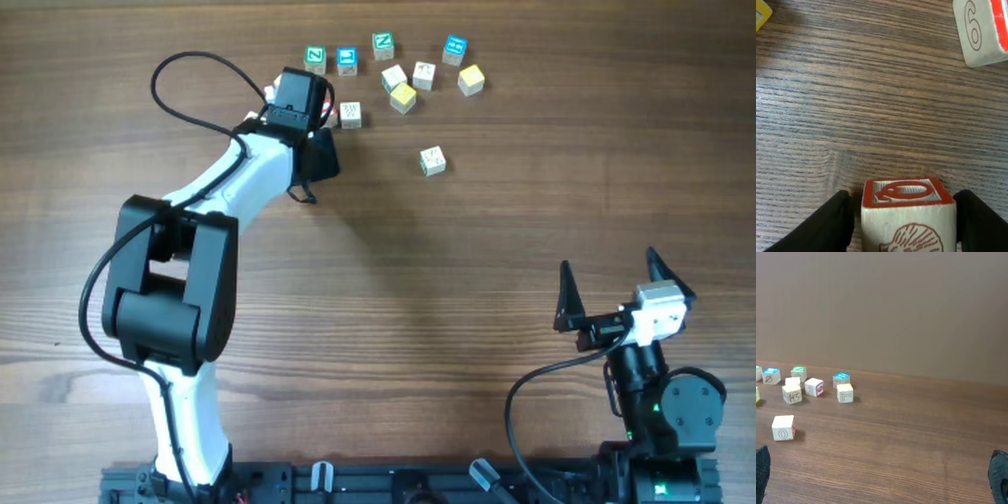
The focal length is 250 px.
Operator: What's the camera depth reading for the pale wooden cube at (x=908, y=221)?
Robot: 7.5 cm.
